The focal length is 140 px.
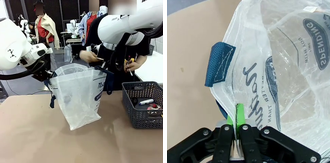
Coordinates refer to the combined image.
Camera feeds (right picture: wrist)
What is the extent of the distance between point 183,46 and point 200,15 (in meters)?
0.113

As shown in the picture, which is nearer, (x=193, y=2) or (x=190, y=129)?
(x=190, y=129)

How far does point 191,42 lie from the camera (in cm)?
36.8

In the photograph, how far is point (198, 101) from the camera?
1.204 feet

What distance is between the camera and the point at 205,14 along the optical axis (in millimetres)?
380

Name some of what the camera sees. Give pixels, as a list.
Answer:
- navy strap [219,63]

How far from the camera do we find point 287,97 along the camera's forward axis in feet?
1.268

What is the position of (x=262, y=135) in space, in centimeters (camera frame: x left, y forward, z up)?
(-1.1, 10.0, -4.2)

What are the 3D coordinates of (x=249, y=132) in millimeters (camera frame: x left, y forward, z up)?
(-1, 102, -39)

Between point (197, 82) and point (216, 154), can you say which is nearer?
point (216, 154)

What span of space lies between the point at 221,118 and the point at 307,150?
1.070 ft

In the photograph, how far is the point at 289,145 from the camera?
8.8cm

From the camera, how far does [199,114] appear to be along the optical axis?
1.200 ft

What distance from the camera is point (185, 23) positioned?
366 mm

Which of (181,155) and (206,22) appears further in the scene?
(206,22)

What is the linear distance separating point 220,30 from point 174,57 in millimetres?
159

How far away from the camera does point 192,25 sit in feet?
1.215

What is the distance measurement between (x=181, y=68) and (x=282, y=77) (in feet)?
0.948
